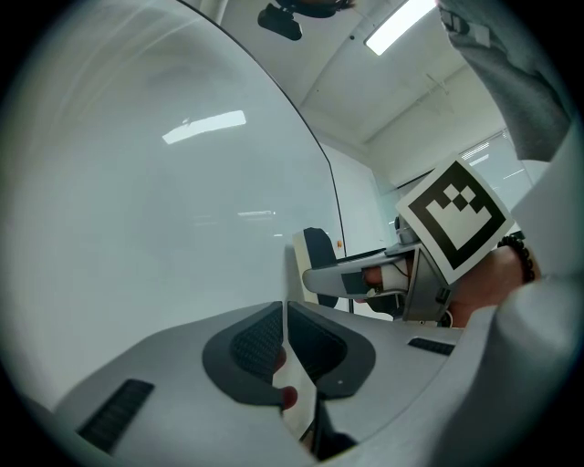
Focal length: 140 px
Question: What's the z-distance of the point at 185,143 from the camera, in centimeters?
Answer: around 8.4cm

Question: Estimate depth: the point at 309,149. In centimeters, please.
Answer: around 41.1cm

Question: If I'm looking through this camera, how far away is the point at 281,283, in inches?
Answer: around 6.5in

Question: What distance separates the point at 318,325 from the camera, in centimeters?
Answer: around 7.0cm

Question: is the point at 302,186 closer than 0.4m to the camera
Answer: yes

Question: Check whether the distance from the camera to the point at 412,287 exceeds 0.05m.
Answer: yes

